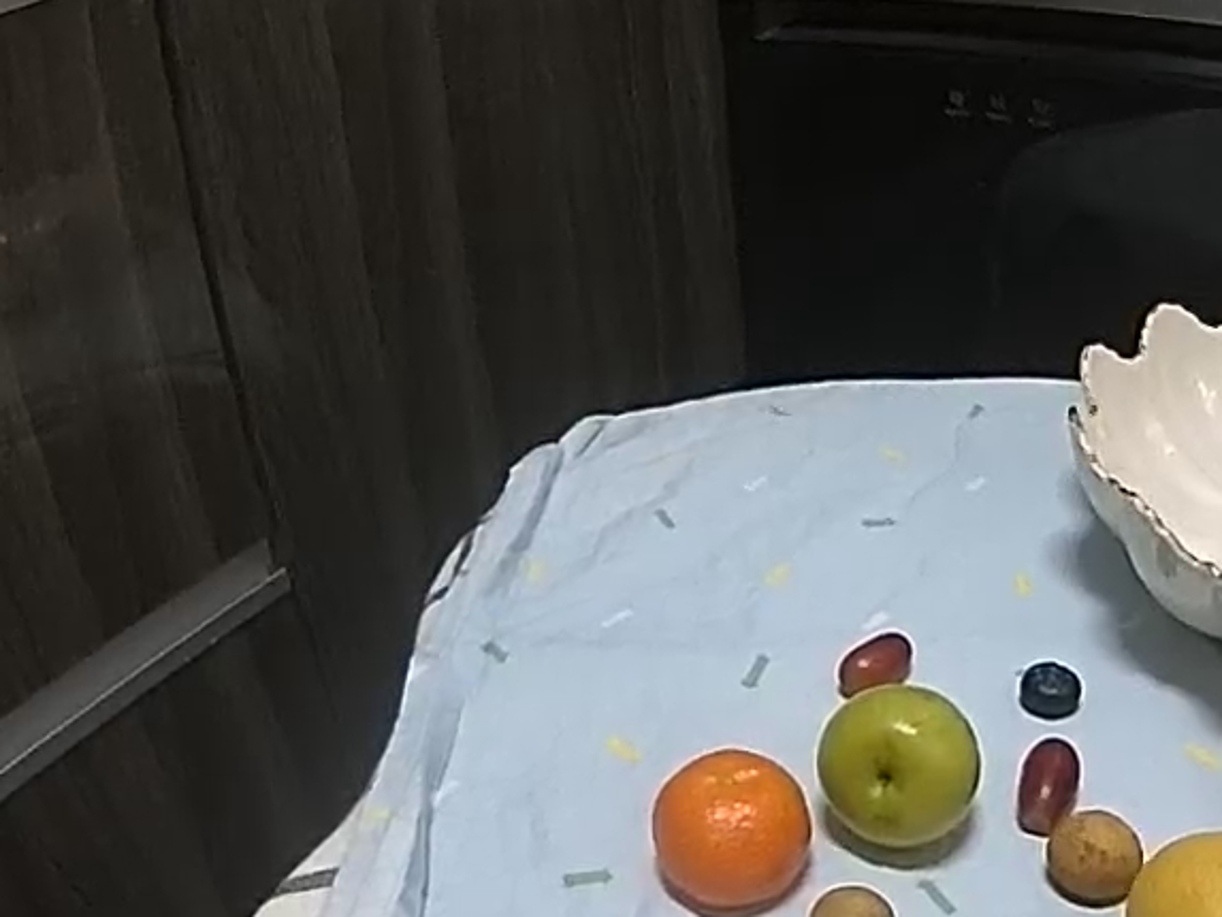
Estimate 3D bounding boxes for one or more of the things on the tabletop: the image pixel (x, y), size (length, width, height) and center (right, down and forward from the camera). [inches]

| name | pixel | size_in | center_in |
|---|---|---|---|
| orange tangerine | [732, 832] | [1.6, 1.3, 1.3] | [1.4, 4.2, 14.0] |
| green apple | [898, 766] | [1.7, 1.2, 1.6] | [3.2, 3.7, 14.3] |

